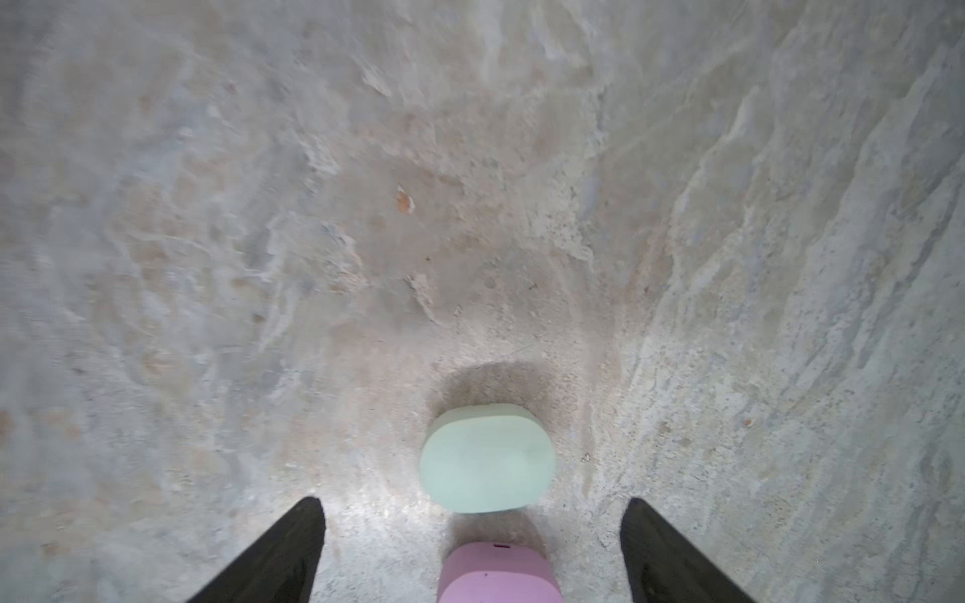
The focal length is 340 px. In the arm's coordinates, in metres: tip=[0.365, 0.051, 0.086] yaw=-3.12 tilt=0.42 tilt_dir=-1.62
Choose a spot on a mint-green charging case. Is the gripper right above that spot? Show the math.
Mint-green charging case: pixel (487, 463)
Going straight down, the gripper lands at: (466, 440)
Error right in the picture ~ 0.010 m
Error up in the picture ~ -0.009 m
Picture right, in the arm's axes = (cos(yaw), sin(yaw)) = (cos(-3.12), sin(-3.12)) = (-1.000, -0.022)
Picture up, in the arm's axes = (-sin(yaw), cos(yaw)) = (0.022, -1.000)
Move = error right * picture right + error up * picture up = 0.010 * (-1.000, -0.022) + (-0.009) * (0.022, -1.000) = (-0.010, 0.009) m
Target = tip + move = (0.365, 0.051) + (-0.010, 0.009) = (0.355, 0.060) m
Length of the move = sqrt((-0.010)**2 + 0.009**2) = 0.013 m
Lined up (within 0.02 m)? 0.013 < 0.02, so yes
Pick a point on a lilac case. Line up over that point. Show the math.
Lilac case: pixel (490, 572)
Going straight down, the gripper lands at: (466, 440)
Error right in the picture ~ 0.012 m
Error up in the picture ~ -0.059 m
Picture right, in the arm's axes = (cos(yaw), sin(yaw)) = (cos(-3.12), sin(-3.12)) = (-1.000, -0.022)
Picture up, in the arm's axes = (-sin(yaw), cos(yaw)) = (0.022, -1.000)
Move = error right * picture right + error up * picture up = 0.012 * (-1.000, -0.022) + (-0.059) * (0.022, -1.000) = (-0.013, 0.059) m
Target = tip + move = (0.365, 0.051) + (-0.013, 0.059) = (0.352, 0.110) m
Length of the move = sqrt((-0.013)**2 + 0.059**2) = 0.060 m
Lined up to begin with (within 0.02 m)? 0.060 >= 0.02, so no
